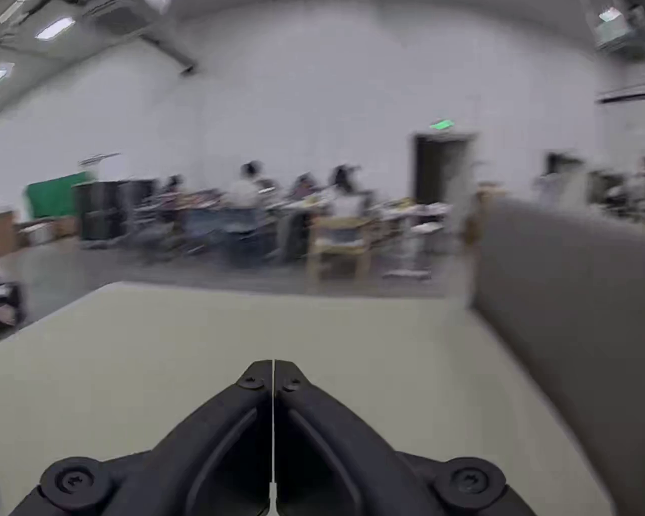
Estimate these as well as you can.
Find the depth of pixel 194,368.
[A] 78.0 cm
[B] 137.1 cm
A
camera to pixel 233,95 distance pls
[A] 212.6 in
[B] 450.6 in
A
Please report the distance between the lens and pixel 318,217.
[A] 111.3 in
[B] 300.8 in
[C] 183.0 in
A
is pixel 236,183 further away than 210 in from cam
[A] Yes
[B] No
B
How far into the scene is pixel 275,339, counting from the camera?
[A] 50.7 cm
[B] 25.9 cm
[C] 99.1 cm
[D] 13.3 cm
C
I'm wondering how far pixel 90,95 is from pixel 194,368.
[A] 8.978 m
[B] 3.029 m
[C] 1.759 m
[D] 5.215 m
A
